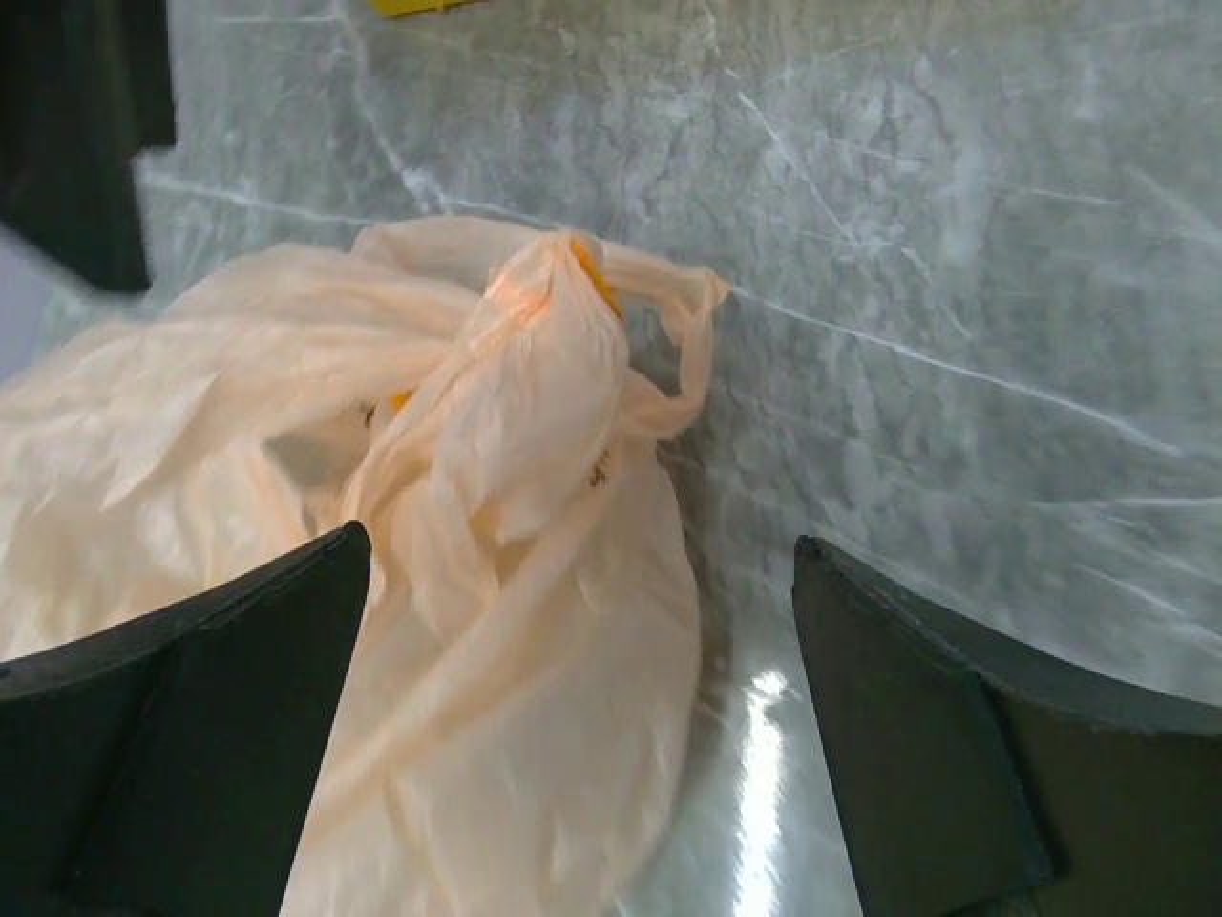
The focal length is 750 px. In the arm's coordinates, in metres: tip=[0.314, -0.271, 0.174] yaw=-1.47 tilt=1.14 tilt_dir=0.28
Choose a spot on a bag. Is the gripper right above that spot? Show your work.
Bag: pixel (405, 392)
Going straight down, the gripper lands at: (739, 594)
Gap right in the image: about -0.073 m
Gap up in the image: about 0.054 m
Image right, in the arm's axes = (cos(yaw), sin(yaw)) = (cos(-1.47), sin(-1.47)) = (0.101, -0.995)
Image up, in the arm's axes = (-sin(yaw), cos(yaw)) = (0.995, 0.101)
Move = gap right * image right + gap up * image up = -0.073 * (0.101, -0.995) + 0.054 * (0.995, 0.101) = (0.046, 0.078) m
Target = tip + move = (0.314, -0.271) + (0.046, 0.078) = (0.360, -0.193) m
Length of the move = sqrt(0.046^2 + 0.078^2) = 0.091 m
Lined up (within 0.02 m)? 0.091 >= 0.02, so no
